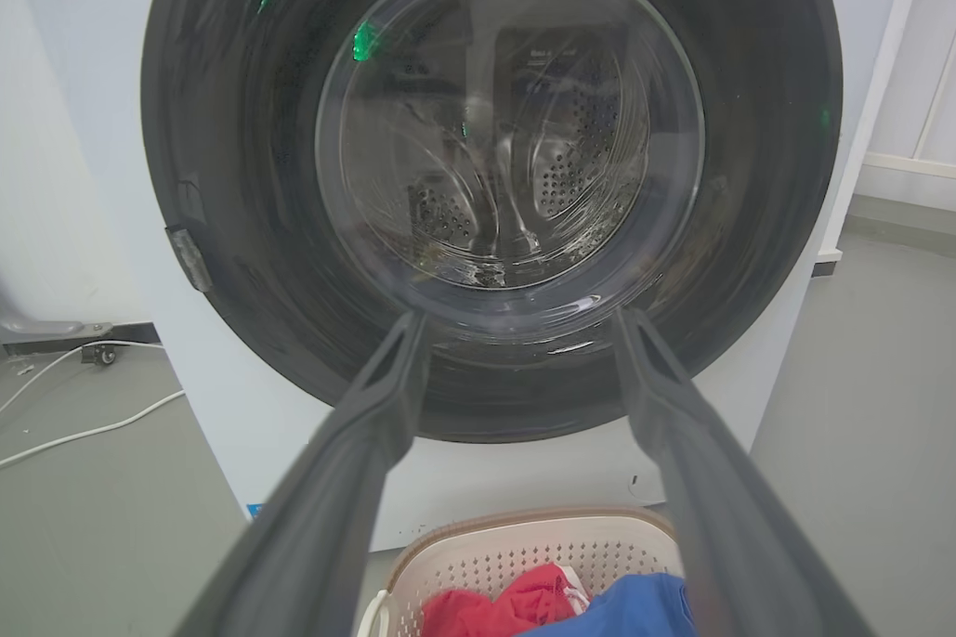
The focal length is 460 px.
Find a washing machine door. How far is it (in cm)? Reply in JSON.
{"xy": [230, 201], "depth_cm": 30.8}
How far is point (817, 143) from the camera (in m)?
0.34
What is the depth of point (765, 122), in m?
0.34
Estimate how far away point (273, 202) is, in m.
0.33
